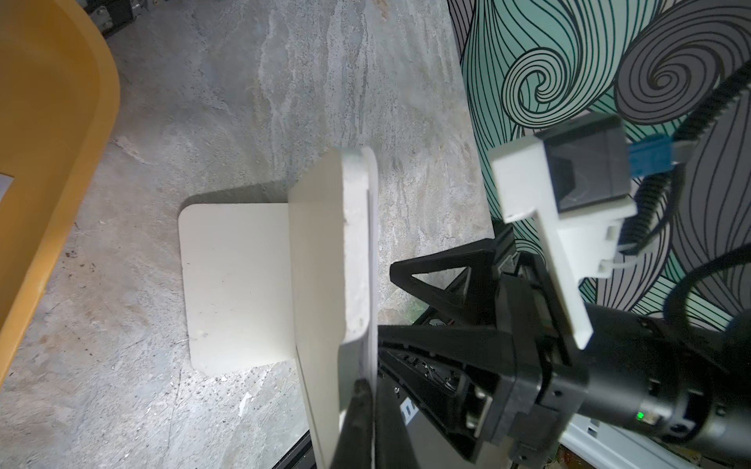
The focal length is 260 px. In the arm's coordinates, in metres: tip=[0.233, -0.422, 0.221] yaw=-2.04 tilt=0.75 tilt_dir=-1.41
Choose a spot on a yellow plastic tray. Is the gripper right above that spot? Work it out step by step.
Yellow plastic tray: pixel (58, 72)
Going straight down, the gripper lands at: (244, 283)
Offset right in the image ≈ -0.114 m
Offset up in the image ≈ 0.154 m
Image right, in the arm's axes = (cos(yaw), sin(yaw)) = (cos(-2.04), sin(-2.04)) = (-0.452, -0.892)
Image up, in the arm's axes = (-sin(yaw), cos(yaw)) = (0.892, -0.452)
Move = offset right × image right + offset up × image up = -0.114 × (-0.452, -0.892) + 0.154 × (0.892, -0.452) = (0.189, 0.032) m
Target = tip + move = (0.233, -0.422) + (0.189, 0.032) = (0.422, -0.390) m
Length of the move = √(0.189² + 0.032²) = 0.192 m
Lined up (within 0.02 m)? 0.192 ≥ 0.02, so no
